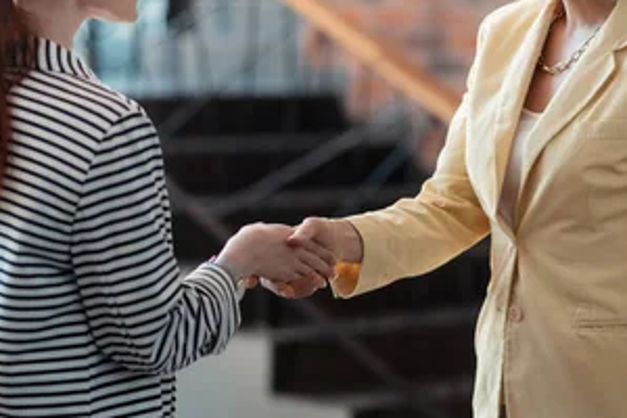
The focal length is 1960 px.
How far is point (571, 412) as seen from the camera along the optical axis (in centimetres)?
244

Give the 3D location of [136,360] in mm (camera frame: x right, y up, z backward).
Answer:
(-198, -170, -2216)

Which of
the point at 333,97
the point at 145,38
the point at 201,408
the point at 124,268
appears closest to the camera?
the point at 124,268

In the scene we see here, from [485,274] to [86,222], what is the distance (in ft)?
12.5

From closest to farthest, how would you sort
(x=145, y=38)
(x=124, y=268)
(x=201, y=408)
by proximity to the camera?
(x=124, y=268)
(x=201, y=408)
(x=145, y=38)

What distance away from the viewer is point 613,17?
8.01 feet

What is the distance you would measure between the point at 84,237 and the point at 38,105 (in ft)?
0.54

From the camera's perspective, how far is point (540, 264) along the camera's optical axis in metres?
2.47

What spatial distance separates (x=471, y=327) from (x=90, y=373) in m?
3.48

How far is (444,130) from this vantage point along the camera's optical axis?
6.33 metres

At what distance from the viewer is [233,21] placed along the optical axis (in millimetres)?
8368

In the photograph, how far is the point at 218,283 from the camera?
2.36 metres

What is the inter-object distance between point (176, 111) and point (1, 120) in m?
4.25

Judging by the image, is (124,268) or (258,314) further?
(258,314)

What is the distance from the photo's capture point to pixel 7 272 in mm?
2202

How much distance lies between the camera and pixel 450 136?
2.76 metres

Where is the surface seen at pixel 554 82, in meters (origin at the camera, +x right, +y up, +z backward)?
(0.31, 0.16, -2.53)

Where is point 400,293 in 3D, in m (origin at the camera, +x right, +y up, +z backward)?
(0.26, -0.25, -5.82)

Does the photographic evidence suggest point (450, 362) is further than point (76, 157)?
Yes

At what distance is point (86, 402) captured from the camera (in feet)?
7.30

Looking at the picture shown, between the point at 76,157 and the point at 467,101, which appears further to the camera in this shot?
the point at 467,101

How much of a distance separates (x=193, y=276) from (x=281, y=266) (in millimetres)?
258

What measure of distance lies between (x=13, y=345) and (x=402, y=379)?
10.7ft
